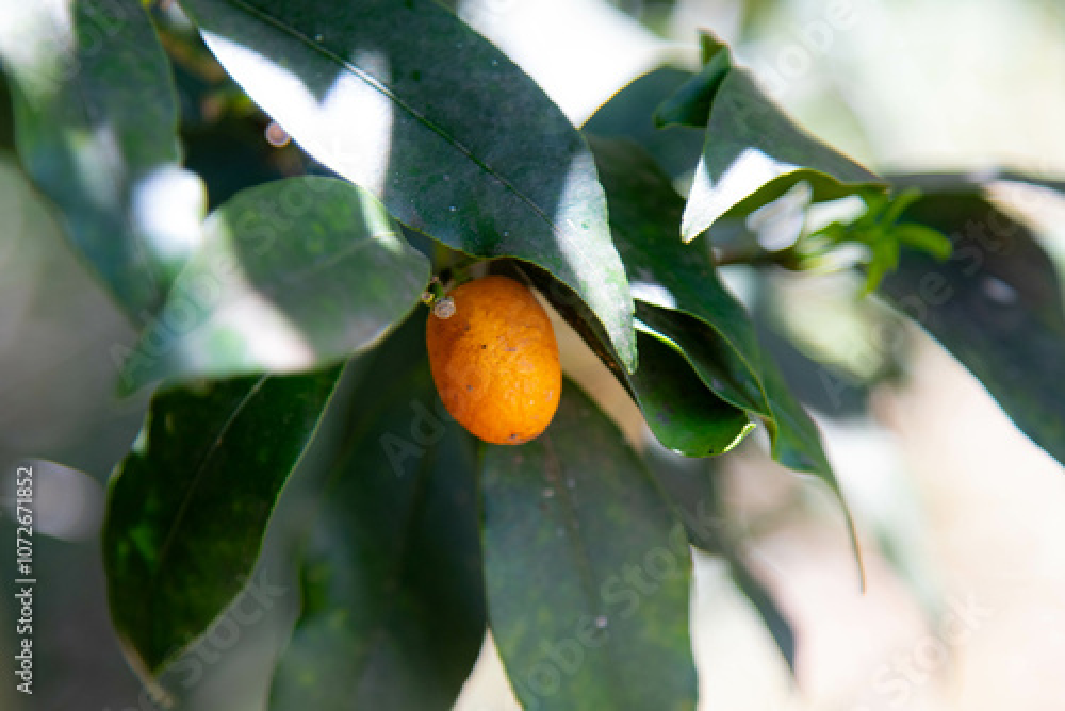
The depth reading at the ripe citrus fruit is 23.7 cm.
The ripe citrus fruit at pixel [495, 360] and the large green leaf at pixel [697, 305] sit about 4.0 cm from each other.
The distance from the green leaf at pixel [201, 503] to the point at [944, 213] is 18.7 cm.
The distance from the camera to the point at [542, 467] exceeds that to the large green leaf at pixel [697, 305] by 4.1 cm.
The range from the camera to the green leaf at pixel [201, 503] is 26.2 cm.
